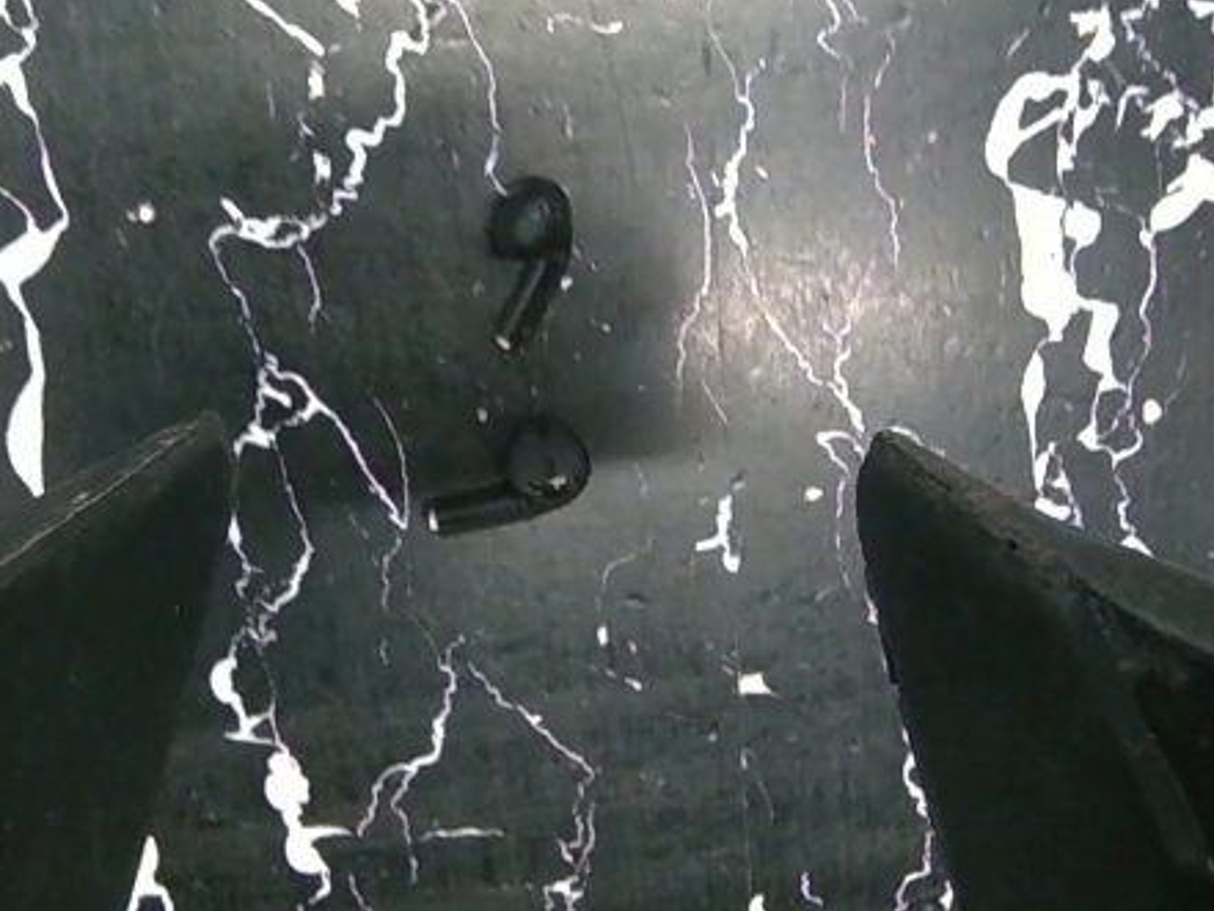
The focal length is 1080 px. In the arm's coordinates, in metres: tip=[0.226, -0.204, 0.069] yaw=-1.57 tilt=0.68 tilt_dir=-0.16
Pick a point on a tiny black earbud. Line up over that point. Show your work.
Tiny black earbud: at (546, 455)
Where the gripper would land: (509, 351)
Offset right in the picture ≈ 0.007 m
Offset up in the picture ≈ -0.020 m
Picture right, in the arm's axes = (cos(yaw), sin(yaw)) = (cos(-1.57), sin(-1.57)) = (0.001, -1.000)
Picture up, in the arm's axes = (-sin(yaw), cos(yaw)) = (1.000, 0.001)
Move = offset right · picture right + offset up · picture up = 0.007 · (0.001, -1.000) + (-0.020) · (1.000, 0.001) = (-0.020, -0.007) m
Goal = tip + move = (0.226, -0.204) + (-0.020, -0.007) = (0.206, -0.211) m
Length of the move = √((-0.020)² + (-0.007)²) = 0.021 m
Lined up before moving (within 0.02 m)? 0.021 ≥ 0.02, so no
